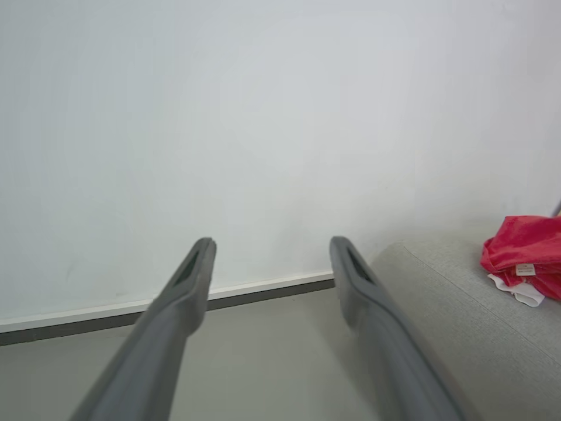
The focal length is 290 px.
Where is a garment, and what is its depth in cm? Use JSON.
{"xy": [552, 251], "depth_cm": 40.5}
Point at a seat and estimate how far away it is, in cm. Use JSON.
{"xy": [452, 316], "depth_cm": 47.4}
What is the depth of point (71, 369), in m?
0.575
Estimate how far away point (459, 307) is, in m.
0.472
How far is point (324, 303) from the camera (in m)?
0.877
